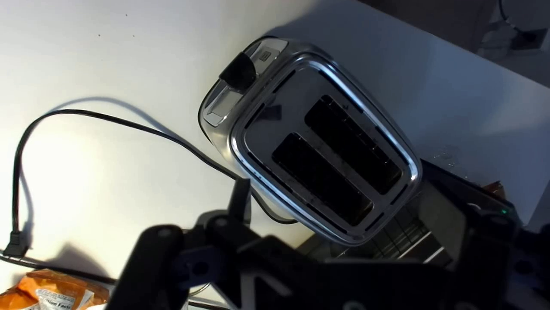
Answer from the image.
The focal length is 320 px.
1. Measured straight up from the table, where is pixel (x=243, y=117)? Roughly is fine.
Its height is 7 inches.
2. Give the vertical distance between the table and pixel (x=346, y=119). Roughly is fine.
Its height is 7 inches.
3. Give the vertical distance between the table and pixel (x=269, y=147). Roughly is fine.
It's 7 inches up.
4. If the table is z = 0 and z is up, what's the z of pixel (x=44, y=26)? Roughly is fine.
Its height is 0 inches.
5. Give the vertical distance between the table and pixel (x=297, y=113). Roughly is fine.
Its height is 7 inches.
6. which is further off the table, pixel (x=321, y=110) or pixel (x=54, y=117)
It's pixel (x=321, y=110).
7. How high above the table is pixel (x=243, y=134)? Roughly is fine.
Its height is 7 inches.
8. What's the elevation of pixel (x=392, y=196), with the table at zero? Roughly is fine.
Its height is 7 inches.
